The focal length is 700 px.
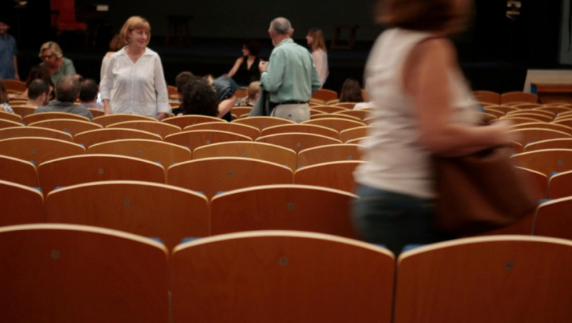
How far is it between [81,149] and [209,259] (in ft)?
6.48

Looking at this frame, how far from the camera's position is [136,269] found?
1.61 meters

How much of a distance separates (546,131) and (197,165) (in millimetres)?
2694

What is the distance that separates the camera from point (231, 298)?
5.31 feet

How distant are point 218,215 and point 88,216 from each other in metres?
0.41

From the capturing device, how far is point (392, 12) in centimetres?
180

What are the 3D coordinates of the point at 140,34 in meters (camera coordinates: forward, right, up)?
(5.33, -1.11, 0.97)

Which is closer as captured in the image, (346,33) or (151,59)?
(151,59)

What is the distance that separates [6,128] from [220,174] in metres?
1.58

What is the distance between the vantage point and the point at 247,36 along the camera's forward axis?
58.3ft

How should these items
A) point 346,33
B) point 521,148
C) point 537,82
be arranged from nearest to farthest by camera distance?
point 521,148, point 537,82, point 346,33

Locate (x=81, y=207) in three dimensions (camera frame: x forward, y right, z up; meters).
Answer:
(2.22, -0.65, -0.15)

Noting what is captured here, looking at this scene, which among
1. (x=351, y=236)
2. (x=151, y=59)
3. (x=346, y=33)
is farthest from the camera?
(x=346, y=33)

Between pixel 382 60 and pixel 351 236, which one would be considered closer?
pixel 382 60

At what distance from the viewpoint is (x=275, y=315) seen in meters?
1.62

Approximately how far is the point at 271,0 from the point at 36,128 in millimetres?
14256

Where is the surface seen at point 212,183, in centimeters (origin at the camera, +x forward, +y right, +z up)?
(290, -30, -9)

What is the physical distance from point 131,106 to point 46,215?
3.36 m

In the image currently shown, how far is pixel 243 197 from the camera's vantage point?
2197 millimetres

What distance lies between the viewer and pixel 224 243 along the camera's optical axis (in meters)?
1.55

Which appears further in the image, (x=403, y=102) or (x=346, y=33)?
(x=346, y=33)

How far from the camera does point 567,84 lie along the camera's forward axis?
39.5 ft

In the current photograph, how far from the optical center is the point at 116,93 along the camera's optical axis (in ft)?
18.2
